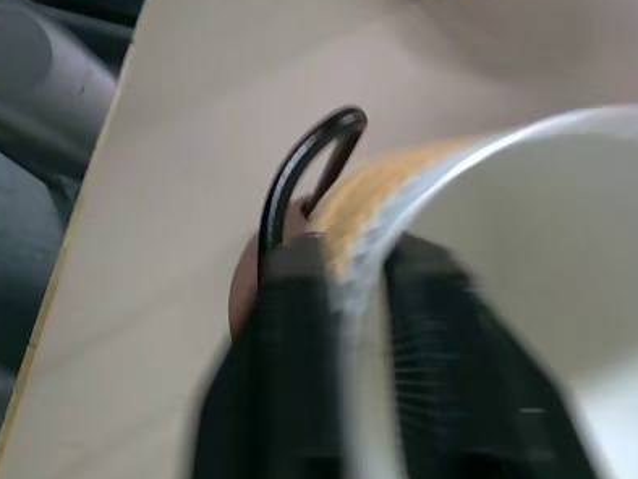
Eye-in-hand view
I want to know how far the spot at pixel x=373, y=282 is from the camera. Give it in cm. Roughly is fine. Around 8 centimeters.
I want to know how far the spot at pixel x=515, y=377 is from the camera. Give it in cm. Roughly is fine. Around 7 centimeters.
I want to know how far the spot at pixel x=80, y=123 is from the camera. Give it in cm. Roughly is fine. Around 47 centimeters.
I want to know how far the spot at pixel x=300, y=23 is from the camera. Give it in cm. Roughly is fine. Around 30 centimeters.
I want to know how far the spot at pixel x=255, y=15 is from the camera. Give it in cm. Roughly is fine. Around 30 centimeters.
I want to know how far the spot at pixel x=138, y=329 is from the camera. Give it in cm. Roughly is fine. Around 27 centimeters.
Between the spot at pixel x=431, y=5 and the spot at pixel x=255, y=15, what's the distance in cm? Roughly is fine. Around 9 centimeters.
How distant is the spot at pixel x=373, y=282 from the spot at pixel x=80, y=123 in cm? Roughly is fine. Around 44 centimeters.
